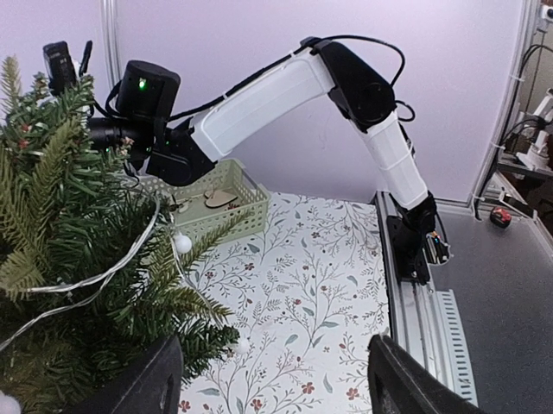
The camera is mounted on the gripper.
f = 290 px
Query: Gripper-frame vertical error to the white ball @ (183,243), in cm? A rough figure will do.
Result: down: 4 cm
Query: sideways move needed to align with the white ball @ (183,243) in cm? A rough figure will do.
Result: left: 7 cm
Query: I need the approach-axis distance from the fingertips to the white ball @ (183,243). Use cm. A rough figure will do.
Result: ~13 cm
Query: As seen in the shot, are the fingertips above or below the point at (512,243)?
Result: below
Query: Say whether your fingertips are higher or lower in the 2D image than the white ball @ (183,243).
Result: lower
